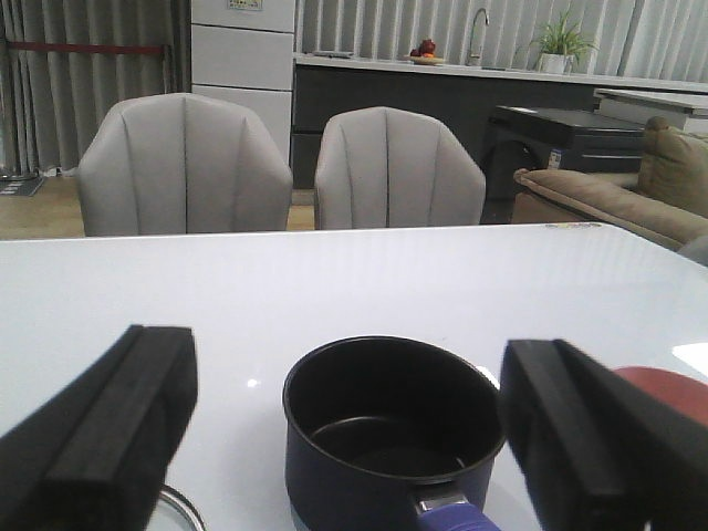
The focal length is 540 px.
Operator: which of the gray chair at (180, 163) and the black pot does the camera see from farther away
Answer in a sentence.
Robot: Between the gray chair at (180, 163) and the black pot, the one lying at greater depth is the gray chair.
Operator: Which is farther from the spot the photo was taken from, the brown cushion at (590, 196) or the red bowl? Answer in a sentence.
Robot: Seen from the camera, of the brown cushion at (590, 196) and the red bowl the further one is the brown cushion.
